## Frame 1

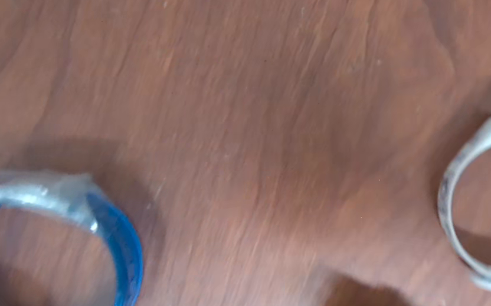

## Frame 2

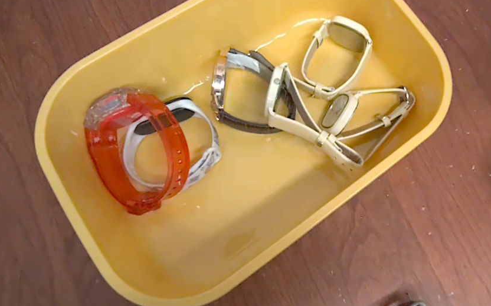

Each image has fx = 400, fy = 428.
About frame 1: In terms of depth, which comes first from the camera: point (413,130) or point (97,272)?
point (413,130)

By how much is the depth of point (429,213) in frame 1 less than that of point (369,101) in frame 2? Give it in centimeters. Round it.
17

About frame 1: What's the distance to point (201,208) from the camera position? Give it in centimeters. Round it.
16

